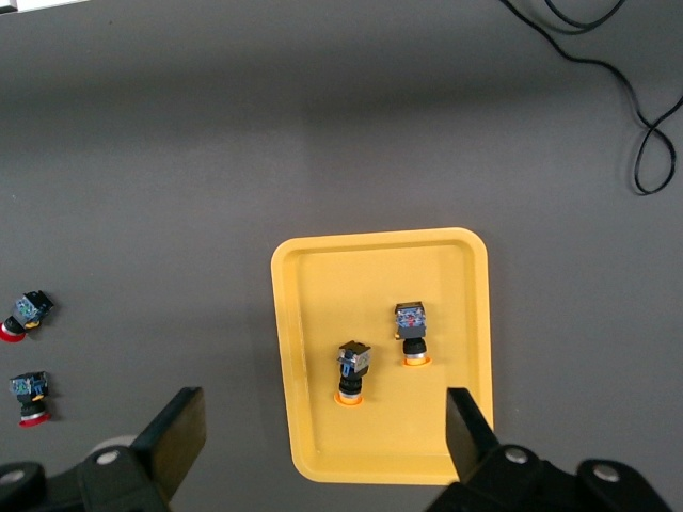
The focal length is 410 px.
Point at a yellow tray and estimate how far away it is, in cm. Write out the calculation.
Pixel: (339, 287)
Edges: (377, 232), (393, 483)
Span in the image = sqrt((393 - 377)**2 + (483 - 232)**2) = 252 px
True span ~ 33.2 cm
Depth = focal length * true span / span in the image = 410 * 33.2 / 252 = 54.0 cm
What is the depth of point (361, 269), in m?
0.537
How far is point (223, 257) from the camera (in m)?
0.569
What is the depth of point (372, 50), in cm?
50.2
